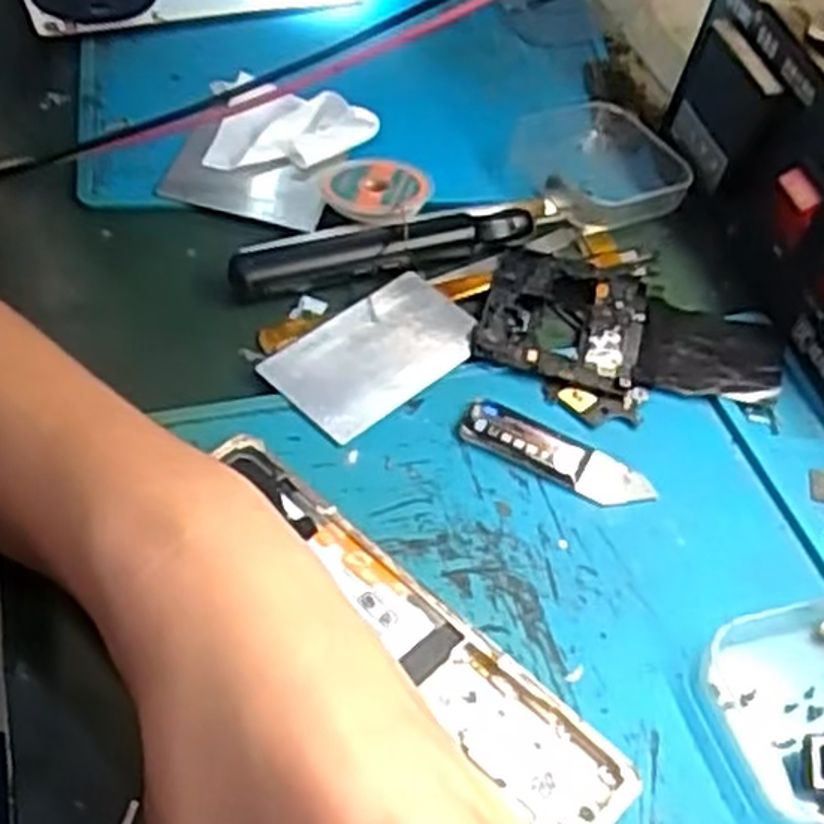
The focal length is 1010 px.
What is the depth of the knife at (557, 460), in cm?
34.6
